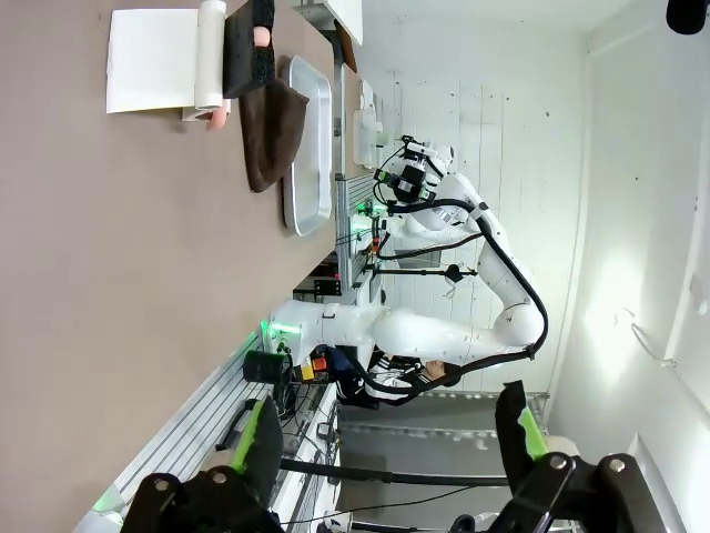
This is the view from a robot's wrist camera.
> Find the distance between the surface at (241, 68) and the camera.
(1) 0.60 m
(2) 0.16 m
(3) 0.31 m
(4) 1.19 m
(3) 0.31 m
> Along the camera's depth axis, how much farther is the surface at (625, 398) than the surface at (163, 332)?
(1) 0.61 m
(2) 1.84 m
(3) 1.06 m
(2) 1.84 m
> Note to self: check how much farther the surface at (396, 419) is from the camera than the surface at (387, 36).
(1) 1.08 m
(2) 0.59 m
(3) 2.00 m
(2) 0.59 m
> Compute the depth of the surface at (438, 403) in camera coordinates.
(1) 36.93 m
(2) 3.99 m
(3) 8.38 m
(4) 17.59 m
(2) 3.99 m
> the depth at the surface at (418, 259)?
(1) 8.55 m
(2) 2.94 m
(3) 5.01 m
(2) 2.94 m
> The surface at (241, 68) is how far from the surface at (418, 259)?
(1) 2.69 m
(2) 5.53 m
(1) 2.69 m
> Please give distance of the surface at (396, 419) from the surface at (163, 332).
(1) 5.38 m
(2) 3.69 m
(2) 3.69 m
